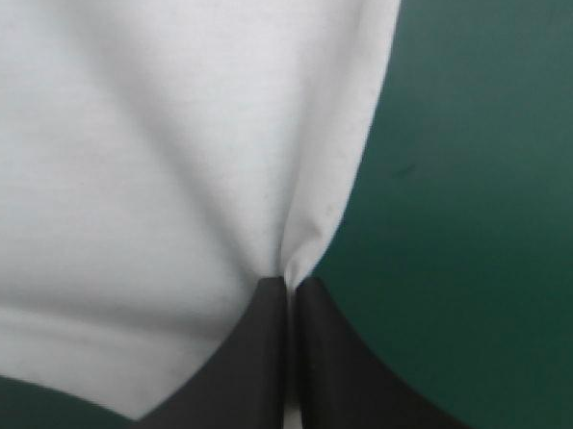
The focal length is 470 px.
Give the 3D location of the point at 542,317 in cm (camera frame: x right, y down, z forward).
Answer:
(10.8, 4.3, 20.6)

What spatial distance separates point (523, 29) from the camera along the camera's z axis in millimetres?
161

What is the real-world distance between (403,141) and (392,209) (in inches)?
1.06

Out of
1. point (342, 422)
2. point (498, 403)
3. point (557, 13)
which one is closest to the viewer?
point (342, 422)

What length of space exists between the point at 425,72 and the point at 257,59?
0.059 metres

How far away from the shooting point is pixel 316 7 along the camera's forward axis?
0.149 meters

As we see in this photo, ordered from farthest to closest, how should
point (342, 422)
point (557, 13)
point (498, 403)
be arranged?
1. point (498, 403)
2. point (557, 13)
3. point (342, 422)

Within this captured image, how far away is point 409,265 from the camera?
7.65 inches

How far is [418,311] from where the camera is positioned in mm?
203

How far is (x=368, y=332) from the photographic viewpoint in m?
0.206

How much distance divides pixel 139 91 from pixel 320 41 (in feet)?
0.201

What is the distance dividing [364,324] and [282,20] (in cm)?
12.6

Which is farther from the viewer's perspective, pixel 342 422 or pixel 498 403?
pixel 498 403

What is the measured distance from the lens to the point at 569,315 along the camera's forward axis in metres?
0.206

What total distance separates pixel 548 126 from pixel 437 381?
11.8 cm

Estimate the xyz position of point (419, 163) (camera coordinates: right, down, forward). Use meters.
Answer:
(0.050, -0.019, 0.178)

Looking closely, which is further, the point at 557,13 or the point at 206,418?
the point at 557,13

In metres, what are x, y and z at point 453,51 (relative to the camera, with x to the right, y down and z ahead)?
(0.058, -0.056, 0.163)

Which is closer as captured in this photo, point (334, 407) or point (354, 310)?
point (334, 407)

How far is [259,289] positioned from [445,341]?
0.129 metres

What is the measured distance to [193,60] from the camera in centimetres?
15.2

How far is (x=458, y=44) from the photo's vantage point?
0.162 meters

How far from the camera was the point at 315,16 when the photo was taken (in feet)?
0.490
